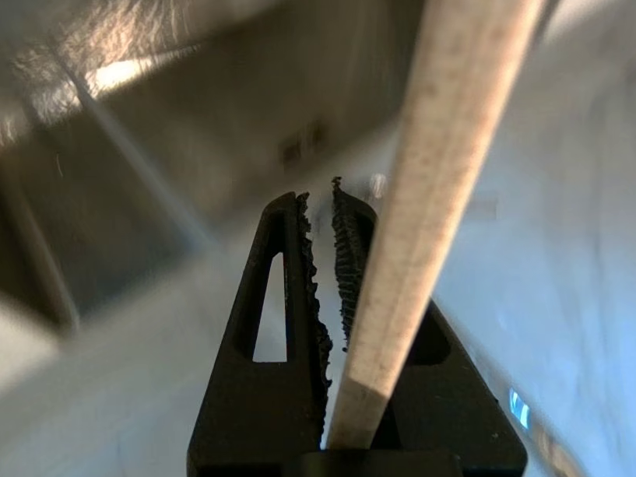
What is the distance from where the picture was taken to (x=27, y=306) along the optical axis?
1.046ft

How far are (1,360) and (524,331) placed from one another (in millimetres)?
431

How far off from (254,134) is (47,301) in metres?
0.253

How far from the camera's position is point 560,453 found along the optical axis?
0.436 metres

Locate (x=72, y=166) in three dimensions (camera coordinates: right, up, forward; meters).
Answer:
(-0.230, 0.068, 0.448)

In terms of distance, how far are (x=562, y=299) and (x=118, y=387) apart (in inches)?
16.47

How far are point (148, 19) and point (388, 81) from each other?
0.875 feet

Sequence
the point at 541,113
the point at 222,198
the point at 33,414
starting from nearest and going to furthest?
the point at 33,414, the point at 222,198, the point at 541,113

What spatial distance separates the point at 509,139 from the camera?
586 millimetres

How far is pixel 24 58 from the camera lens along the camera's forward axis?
0.397 m

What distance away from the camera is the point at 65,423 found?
416 mm

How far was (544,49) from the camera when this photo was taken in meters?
0.590

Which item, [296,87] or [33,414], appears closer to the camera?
[33,414]

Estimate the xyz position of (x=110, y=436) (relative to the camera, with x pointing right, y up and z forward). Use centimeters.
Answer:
(-18.0, -17.1, 42.0)

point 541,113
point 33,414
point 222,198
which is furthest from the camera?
point 541,113

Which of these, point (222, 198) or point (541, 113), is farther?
point (541, 113)

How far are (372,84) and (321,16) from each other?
0.097 metres

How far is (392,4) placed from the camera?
0.599 meters

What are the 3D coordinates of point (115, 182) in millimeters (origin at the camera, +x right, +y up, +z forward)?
(-190, 52, 452)

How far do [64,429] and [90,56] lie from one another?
0.334m

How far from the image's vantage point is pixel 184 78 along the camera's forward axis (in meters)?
0.512

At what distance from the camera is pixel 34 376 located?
35.1cm

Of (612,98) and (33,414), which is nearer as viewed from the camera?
(33,414)
